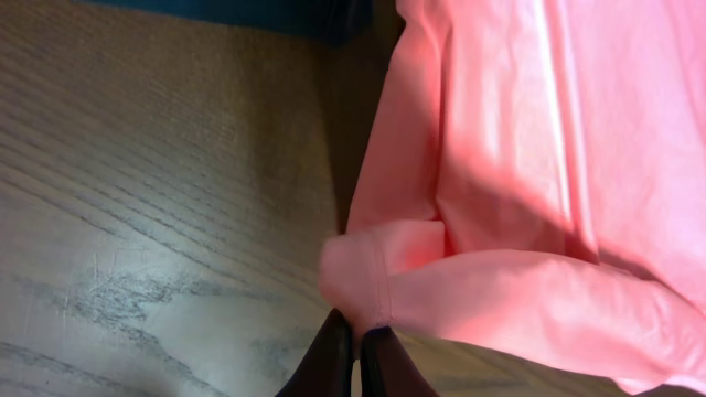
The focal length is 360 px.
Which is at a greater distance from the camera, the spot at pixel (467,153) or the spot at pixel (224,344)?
the spot at pixel (467,153)
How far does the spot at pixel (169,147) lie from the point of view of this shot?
18.9 cm
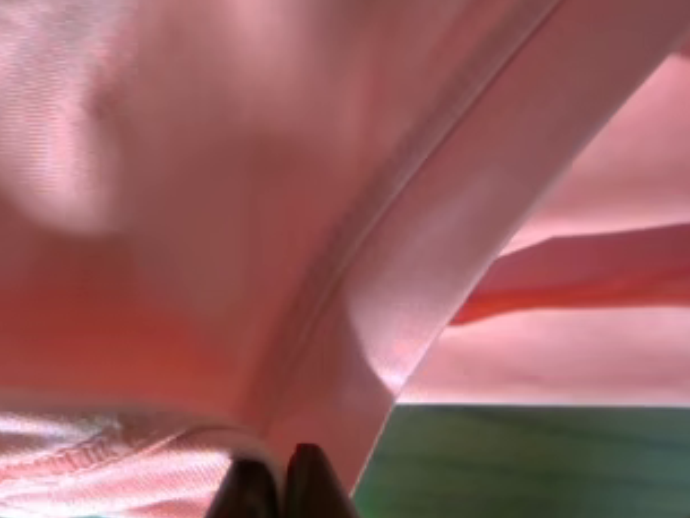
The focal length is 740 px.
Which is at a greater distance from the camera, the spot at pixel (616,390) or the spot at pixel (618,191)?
the spot at pixel (616,390)
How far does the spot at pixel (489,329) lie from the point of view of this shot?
17.9 cm
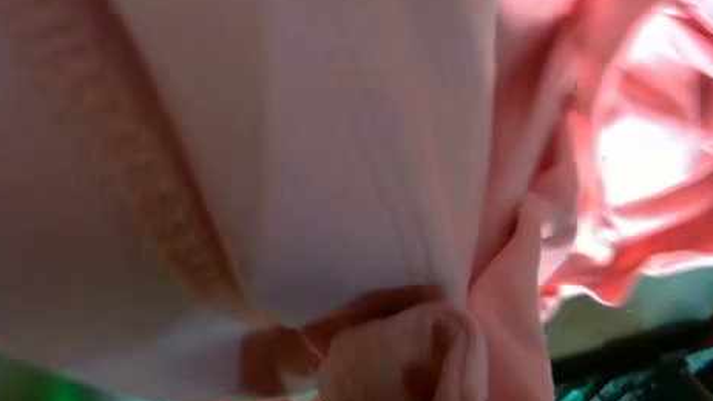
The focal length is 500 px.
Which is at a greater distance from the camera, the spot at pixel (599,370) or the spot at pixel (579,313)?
the spot at pixel (599,370)
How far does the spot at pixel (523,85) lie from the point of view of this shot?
17.3 cm
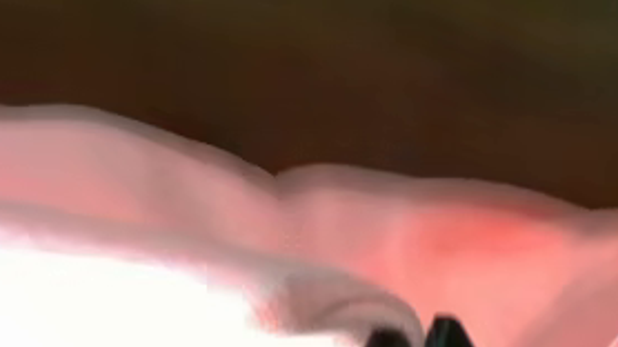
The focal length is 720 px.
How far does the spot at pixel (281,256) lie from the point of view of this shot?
21.0 cm
